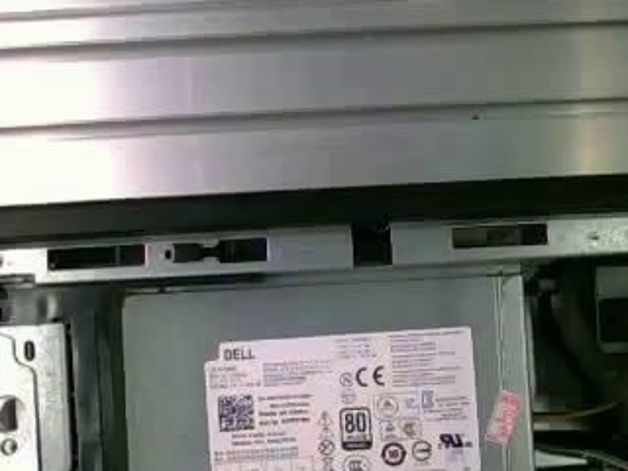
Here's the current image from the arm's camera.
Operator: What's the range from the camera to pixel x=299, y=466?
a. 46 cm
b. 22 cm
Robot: b.
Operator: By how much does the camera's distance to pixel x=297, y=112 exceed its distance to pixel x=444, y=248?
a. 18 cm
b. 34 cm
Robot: a.
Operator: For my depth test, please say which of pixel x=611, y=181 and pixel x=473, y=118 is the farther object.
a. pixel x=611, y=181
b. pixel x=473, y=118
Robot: b.
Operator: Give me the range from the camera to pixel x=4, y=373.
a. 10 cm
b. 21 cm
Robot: b.
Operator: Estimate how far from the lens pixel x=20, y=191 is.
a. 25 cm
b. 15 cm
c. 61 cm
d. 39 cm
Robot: d.
